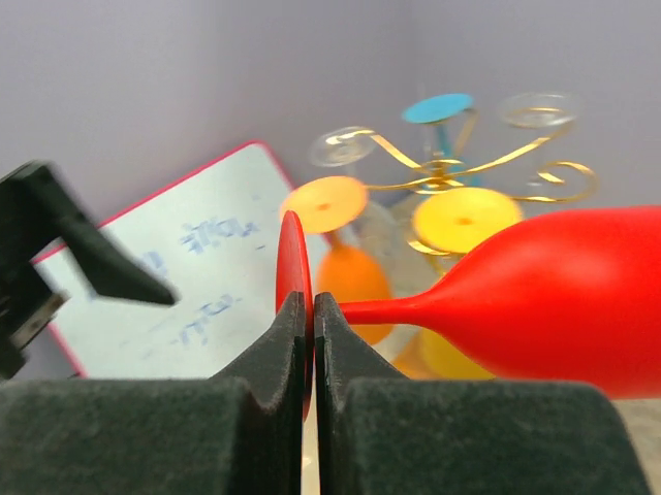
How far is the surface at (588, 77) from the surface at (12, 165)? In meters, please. 0.760 meters.
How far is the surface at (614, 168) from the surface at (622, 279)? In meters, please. 0.574 meters.
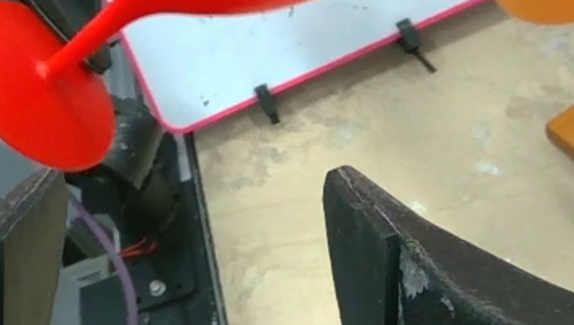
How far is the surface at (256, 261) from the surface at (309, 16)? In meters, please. 0.243 meters.
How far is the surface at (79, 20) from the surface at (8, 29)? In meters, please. 0.039 meters.
